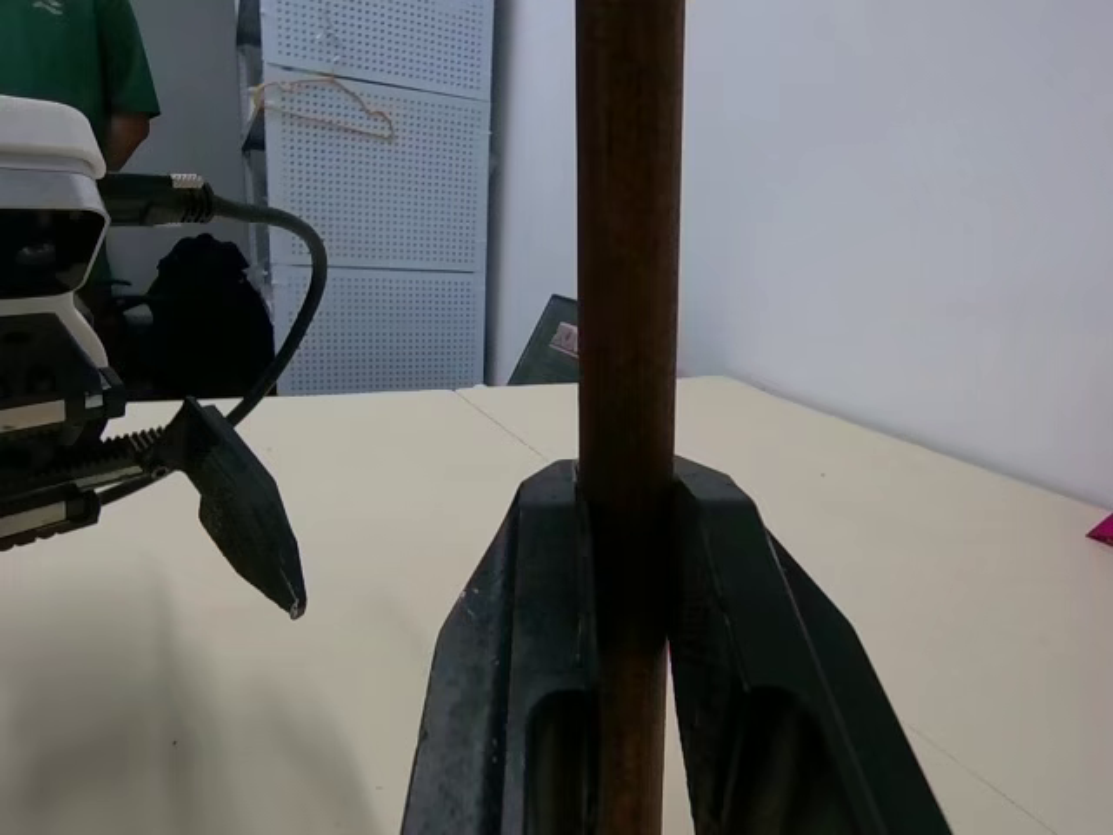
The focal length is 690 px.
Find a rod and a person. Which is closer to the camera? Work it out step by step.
Rod: at (626, 260), depth ≈ 7.5 cm
Person: at (72, 72), depth ≈ 109.5 cm
Depths: 7.5 < 109.5
Closer: rod
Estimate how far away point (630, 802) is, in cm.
9.3
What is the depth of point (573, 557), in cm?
7.0
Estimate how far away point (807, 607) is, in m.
0.066
